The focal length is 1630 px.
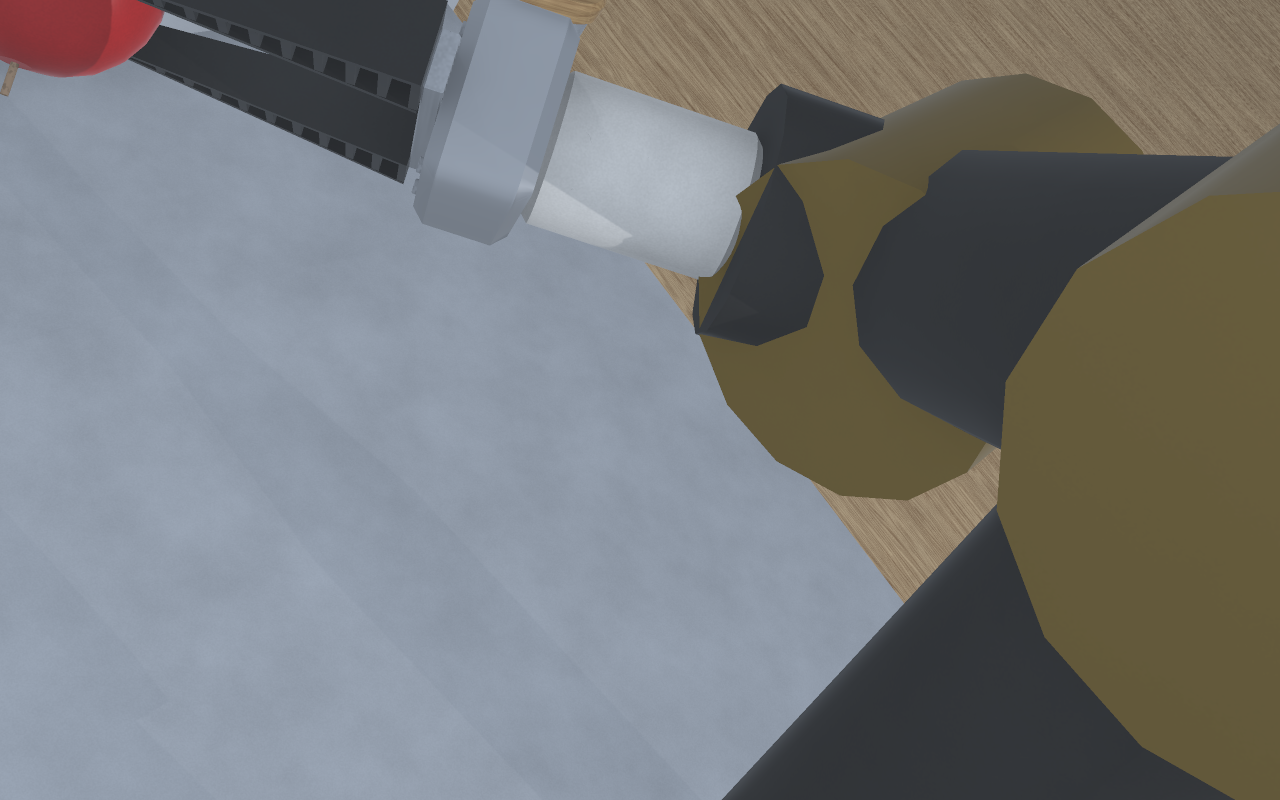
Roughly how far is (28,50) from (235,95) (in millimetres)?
76

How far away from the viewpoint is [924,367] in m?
0.435

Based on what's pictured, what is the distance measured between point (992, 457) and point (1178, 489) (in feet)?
7.161

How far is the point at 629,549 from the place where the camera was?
2.743 ft

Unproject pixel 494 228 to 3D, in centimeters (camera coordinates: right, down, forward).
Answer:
(-4.6, -5.4, 51.7)

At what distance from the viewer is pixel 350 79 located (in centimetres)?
46.2

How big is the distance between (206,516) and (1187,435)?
1.802 feet

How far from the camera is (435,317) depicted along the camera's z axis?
2.843ft

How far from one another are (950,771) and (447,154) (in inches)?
9.03

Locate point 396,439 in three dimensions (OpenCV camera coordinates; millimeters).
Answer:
(-120, 19, 805)

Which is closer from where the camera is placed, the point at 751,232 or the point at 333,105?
the point at 751,232

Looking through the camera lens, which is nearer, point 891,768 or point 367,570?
point 891,768

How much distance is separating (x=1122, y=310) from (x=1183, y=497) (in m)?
0.032

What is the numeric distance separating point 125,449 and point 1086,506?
547mm

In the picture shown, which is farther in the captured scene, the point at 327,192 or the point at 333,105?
the point at 327,192

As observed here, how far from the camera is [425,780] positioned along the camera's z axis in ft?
2.303

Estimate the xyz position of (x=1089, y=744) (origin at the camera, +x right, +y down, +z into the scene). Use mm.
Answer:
(86, 66, 311)

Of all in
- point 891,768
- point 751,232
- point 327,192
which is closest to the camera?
point 891,768

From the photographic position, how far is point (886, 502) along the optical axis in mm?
2226

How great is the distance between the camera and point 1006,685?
0.321 meters

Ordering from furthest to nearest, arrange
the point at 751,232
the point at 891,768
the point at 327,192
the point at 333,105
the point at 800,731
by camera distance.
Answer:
the point at 327,192 → the point at 333,105 → the point at 751,232 → the point at 800,731 → the point at 891,768

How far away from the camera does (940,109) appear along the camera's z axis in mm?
521

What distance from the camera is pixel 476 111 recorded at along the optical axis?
46.8 cm
